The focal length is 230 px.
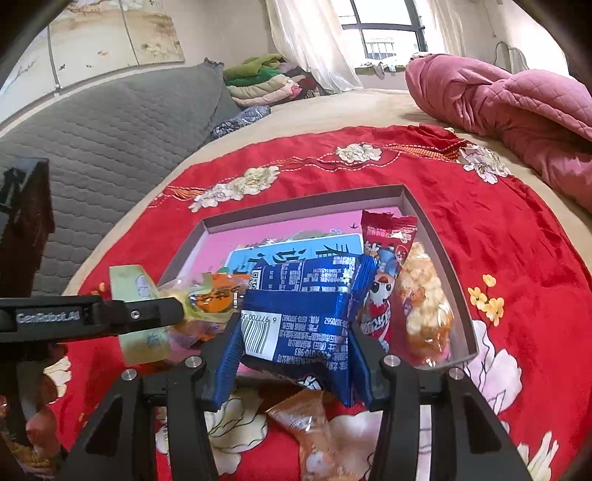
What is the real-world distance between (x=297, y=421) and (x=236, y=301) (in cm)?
11.2

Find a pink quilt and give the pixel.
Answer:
[518, 107]

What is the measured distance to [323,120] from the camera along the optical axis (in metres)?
0.73

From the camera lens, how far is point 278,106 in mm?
1353

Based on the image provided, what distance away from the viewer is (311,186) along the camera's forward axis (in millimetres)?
357

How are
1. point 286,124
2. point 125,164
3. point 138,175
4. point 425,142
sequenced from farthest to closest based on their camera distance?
point 286,124, point 138,175, point 125,164, point 425,142

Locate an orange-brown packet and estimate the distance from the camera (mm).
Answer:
(318, 429), 106 mm

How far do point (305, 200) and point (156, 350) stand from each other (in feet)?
0.80

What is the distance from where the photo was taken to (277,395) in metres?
0.15

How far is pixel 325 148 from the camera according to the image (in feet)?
1.54

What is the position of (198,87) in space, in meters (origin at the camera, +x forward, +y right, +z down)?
(1.034, -0.600, -1.085)

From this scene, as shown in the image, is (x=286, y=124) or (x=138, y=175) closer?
(x=138, y=175)

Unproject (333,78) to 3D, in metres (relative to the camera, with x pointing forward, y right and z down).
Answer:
(1.847, 0.426, -1.940)

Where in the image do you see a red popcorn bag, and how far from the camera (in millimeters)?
(392, 281), 130 millimeters

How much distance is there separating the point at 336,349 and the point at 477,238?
0.739ft

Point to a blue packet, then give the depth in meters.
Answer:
(306, 315), 0.094 meters

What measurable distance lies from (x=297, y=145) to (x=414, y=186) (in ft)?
1.08

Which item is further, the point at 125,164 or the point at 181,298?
the point at 125,164

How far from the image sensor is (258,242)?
295mm

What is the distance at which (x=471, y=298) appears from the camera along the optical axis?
15.3 centimetres

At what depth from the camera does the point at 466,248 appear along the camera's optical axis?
191 mm
